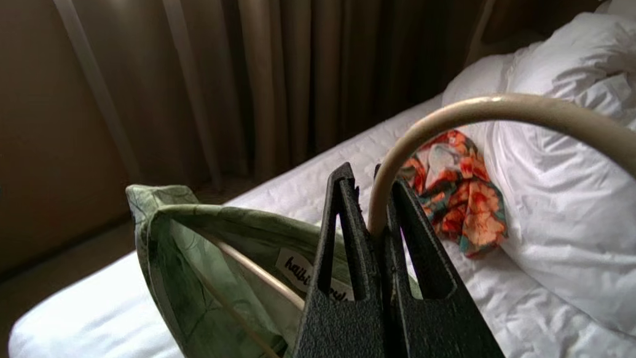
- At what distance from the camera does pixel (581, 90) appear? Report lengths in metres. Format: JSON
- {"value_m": 0.874}
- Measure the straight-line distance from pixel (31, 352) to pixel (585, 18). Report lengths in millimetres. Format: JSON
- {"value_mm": 1520}
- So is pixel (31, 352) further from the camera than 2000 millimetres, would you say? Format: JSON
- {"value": false}
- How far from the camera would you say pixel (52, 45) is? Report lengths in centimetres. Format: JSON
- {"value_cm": 134.1}
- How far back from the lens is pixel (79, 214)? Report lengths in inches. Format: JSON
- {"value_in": 66.3}
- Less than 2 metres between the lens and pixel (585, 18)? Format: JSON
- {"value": true}
